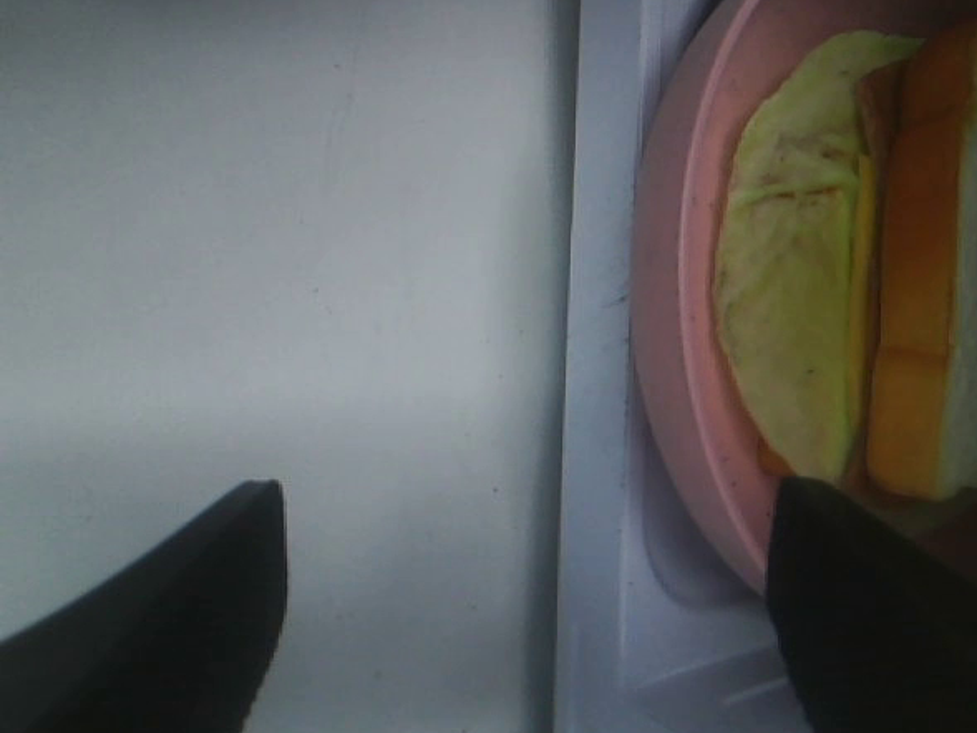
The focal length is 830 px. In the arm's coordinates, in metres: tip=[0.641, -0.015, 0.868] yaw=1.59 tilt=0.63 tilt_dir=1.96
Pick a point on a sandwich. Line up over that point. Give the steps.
Sandwich: pixel (863, 291)
Going straight down, the gripper lands at: (260, 382)
Gap right in the image: about 0.146 m
Gap up in the image: about 0.024 m
Image right, in the arm's axes = (cos(yaw), sin(yaw)) = (cos(1.59), sin(1.59)) = (-0.019, 1.000)
Image up, in the arm's axes = (-sin(yaw), cos(yaw)) = (-1.000, -0.019)
Move = gap right * image right + gap up * image up = 0.146 * (-0.019, 1.000) + 0.024 * (-1.000, -0.019) = (-0.027, 0.146) m
New position = tip + move = (0.641, -0.015) + (-0.027, 0.146) = (0.614, 0.131) m
Distance to move = sqrt((-0.027)^2 + 0.146^2) = 0.148 m
Already lined up (within 0.02 m)? 0.148 >= 0.02, so no
